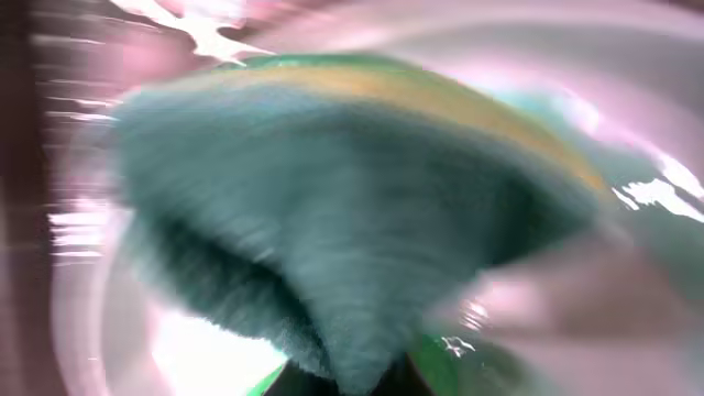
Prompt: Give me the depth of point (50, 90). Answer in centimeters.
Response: Maybe 8.2 centimeters.

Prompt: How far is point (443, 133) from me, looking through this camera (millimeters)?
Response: I'd estimate 81 millimeters.

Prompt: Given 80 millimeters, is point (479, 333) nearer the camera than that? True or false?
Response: false

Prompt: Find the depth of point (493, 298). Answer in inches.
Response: I'd estimate 3.8 inches.

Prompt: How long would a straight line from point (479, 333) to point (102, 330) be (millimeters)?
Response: That's roughly 115 millimeters.

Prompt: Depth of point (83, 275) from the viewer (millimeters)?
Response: 104 millimeters from the camera.

